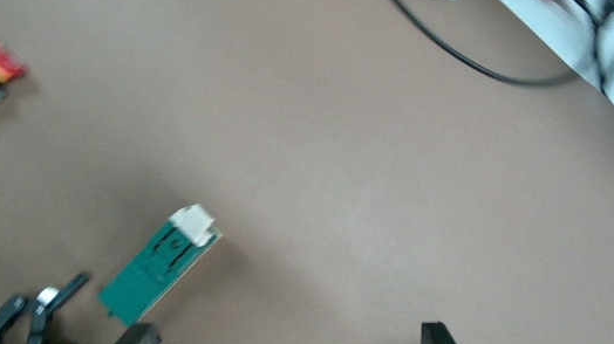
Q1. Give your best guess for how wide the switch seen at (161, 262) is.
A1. 4.4 cm

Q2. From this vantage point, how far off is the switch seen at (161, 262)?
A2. 42.3 cm

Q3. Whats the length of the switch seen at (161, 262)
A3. 13.2 cm

